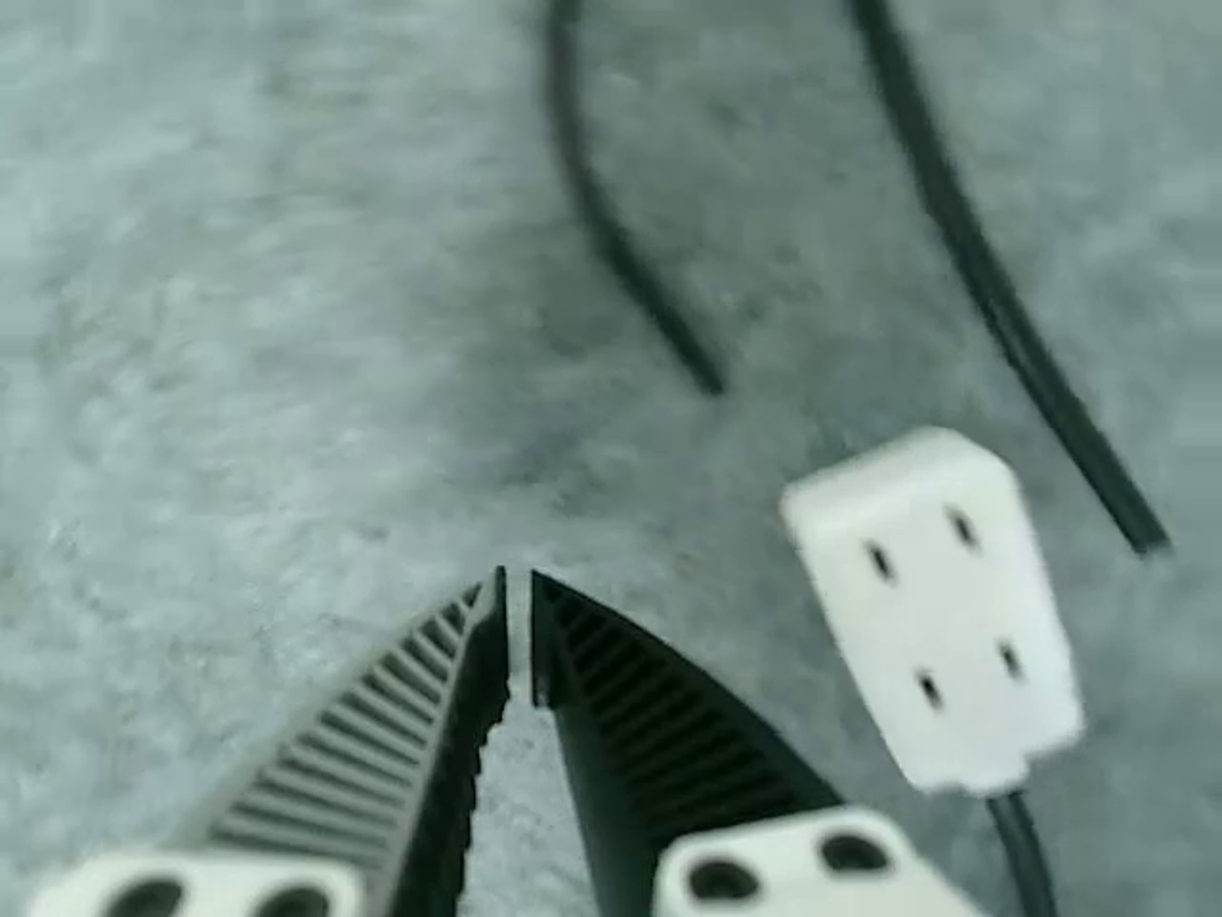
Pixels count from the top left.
For my lab report, what is the width of the white outlet socket? Tell me briefly.
Around 30mm across.
Measure the white outlet socket for me, longest side. Tell me briefly.
It measures roughly 52mm.
